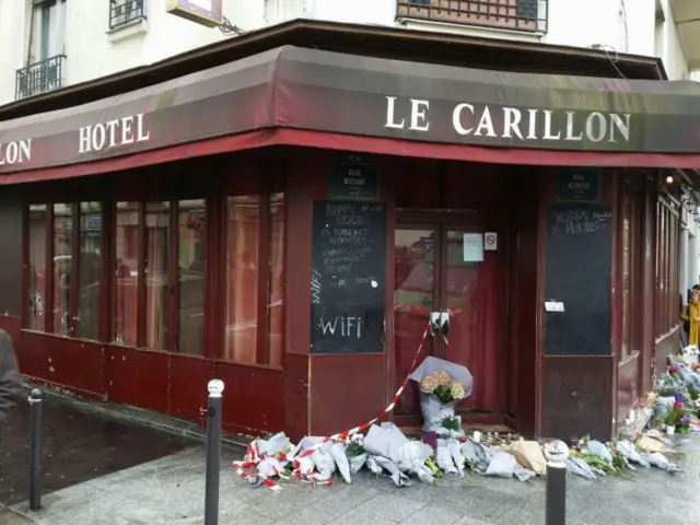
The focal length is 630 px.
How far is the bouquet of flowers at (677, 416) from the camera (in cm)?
720.7
